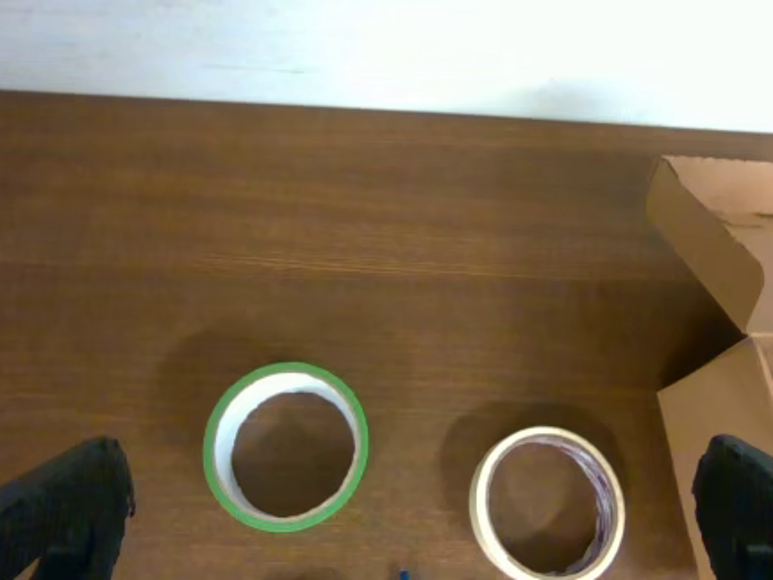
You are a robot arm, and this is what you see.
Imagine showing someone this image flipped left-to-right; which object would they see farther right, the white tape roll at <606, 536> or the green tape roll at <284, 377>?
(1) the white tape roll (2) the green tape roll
2

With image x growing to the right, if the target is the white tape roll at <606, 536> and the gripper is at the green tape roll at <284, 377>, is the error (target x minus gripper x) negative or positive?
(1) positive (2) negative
1

